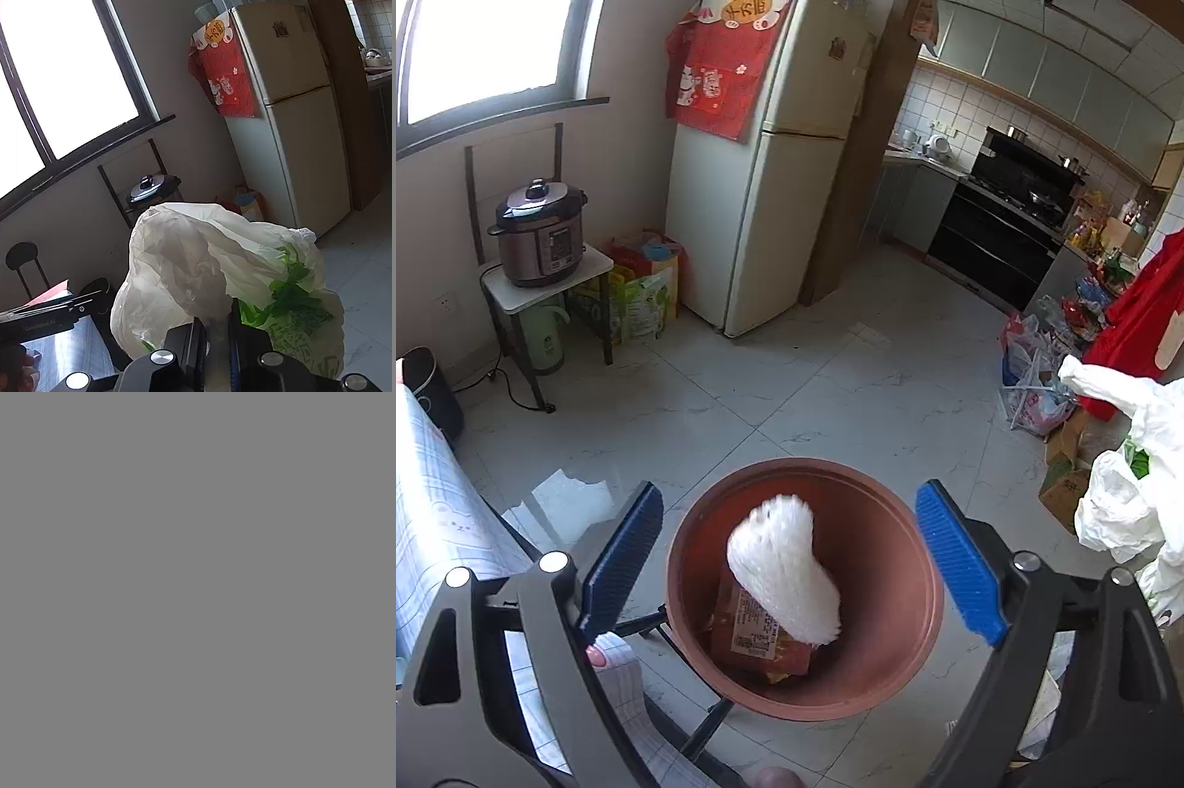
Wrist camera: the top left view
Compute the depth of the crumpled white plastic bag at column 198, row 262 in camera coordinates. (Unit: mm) 100 mm
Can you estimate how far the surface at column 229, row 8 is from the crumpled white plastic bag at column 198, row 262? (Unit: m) 1.392 m
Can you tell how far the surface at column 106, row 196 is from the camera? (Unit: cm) 156.6 cm
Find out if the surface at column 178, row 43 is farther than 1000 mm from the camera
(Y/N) Y
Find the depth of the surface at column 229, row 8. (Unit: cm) 110.5 cm
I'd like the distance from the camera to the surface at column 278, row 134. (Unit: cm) 125.6 cm
